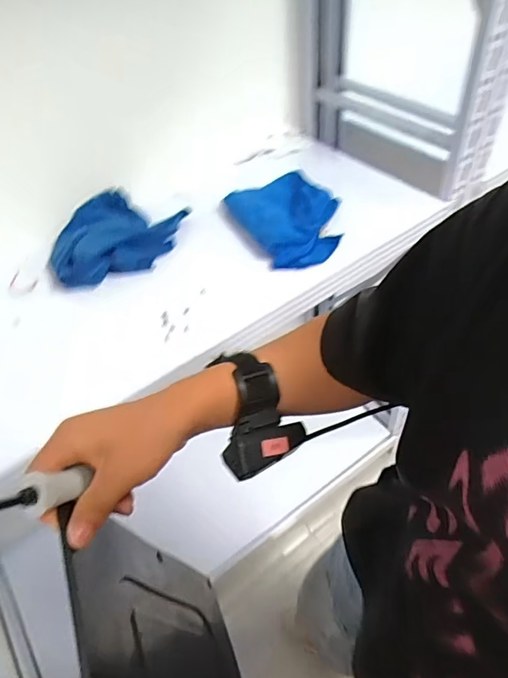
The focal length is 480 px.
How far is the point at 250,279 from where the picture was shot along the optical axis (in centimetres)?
77.6

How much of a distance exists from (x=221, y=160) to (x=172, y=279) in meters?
0.585

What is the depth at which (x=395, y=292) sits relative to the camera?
0.321 metres

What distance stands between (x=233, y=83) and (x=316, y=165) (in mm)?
240

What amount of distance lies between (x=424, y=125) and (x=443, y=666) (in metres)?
0.803

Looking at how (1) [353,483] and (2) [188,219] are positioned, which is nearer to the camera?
(2) [188,219]

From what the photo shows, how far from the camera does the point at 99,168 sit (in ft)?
3.919

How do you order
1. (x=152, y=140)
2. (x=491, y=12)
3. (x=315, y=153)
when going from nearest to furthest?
(x=491, y=12) < (x=315, y=153) < (x=152, y=140)

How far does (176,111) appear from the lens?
106.4 centimetres

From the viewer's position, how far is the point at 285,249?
0.755m

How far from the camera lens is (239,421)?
380 mm

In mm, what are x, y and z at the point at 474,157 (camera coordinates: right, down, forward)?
(378, -310, 813)

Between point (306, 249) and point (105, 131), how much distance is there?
0.633 metres

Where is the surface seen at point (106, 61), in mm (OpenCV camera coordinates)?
(-271, -509, 872)

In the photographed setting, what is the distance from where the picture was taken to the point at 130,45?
83.8 centimetres

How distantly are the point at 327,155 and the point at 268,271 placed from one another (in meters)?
0.373

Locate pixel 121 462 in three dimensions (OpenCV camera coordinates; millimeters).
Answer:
(-92, 85, 328)

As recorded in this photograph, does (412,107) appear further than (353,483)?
No

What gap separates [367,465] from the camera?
1.344 metres

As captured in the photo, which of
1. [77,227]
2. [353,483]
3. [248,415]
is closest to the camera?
[248,415]

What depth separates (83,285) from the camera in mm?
772

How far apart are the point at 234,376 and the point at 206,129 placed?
3.103 feet

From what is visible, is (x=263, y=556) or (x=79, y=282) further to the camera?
(x=263, y=556)
